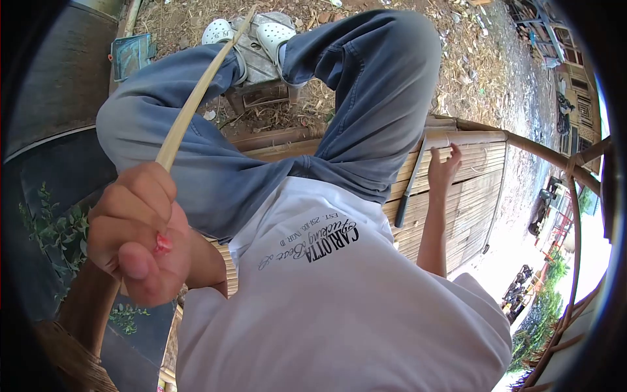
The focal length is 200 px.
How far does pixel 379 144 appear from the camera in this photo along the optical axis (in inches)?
10.74

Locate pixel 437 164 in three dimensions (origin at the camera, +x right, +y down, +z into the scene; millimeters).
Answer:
(262, -60, 352)

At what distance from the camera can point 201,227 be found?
10.86 inches

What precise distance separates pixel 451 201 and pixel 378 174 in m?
0.552

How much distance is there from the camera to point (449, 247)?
73.7 cm

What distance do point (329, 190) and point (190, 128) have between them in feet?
0.820

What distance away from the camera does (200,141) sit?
265 millimetres

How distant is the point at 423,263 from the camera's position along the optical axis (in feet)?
1.172

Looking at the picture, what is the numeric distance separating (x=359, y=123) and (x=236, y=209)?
0.740 ft

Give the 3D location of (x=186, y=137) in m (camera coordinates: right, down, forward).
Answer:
(-0.183, -0.082, 0.247)

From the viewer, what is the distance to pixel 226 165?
28.0 centimetres

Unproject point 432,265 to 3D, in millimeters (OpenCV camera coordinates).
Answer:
(253, 150, 341)

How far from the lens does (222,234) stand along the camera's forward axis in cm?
30.4

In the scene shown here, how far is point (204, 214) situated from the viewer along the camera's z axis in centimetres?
27.0

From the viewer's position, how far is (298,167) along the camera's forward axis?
1.082 feet
